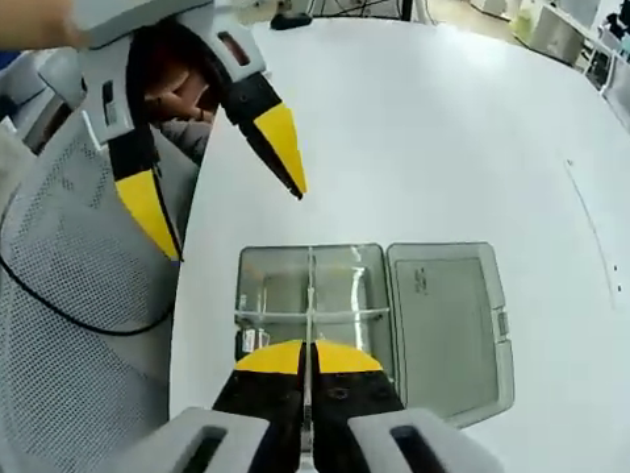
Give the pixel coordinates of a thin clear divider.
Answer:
(311, 293)

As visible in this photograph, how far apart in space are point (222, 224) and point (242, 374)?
22.8 centimetres

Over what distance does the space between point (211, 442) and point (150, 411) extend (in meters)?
0.258

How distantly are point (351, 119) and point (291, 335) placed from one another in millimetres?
285

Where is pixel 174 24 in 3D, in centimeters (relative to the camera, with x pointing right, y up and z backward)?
(-7.6, 11.6, -10.5)

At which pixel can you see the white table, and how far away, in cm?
(436, 123), 35.4 cm

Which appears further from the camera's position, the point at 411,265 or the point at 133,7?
the point at 411,265

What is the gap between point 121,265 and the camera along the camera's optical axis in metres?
0.237

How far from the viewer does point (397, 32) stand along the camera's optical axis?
1.689ft

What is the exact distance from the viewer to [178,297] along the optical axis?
0.250m

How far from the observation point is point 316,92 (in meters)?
0.388

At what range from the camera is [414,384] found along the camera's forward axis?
0.592 feet

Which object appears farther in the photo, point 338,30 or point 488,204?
point 338,30

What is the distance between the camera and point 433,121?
0.355m

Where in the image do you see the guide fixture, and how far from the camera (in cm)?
(270, 293), 25.1 cm

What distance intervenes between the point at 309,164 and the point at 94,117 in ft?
0.817

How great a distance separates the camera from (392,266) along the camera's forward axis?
0.224 metres

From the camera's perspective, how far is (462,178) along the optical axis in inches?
12.10

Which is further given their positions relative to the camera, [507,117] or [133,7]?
[507,117]

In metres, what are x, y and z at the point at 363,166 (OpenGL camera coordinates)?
(0.058, 0.081, -0.316)
